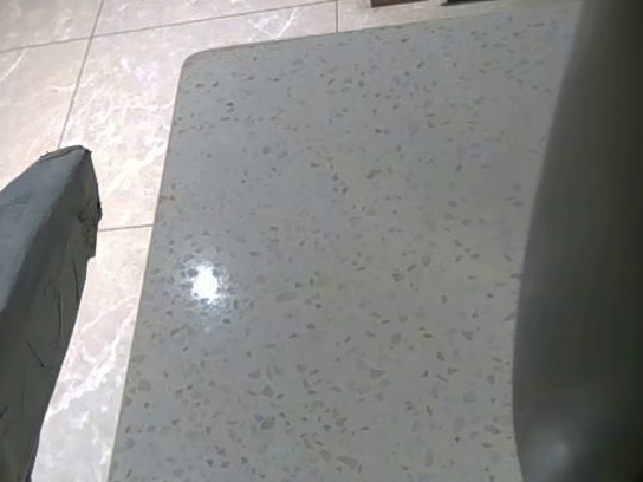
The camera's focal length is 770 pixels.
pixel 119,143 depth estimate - 154.7 centimetres
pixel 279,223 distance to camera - 29.4 centimetres
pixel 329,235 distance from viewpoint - 28.6 centimetres
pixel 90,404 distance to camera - 120.9 centimetres
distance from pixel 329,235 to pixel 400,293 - 3.7 centimetres
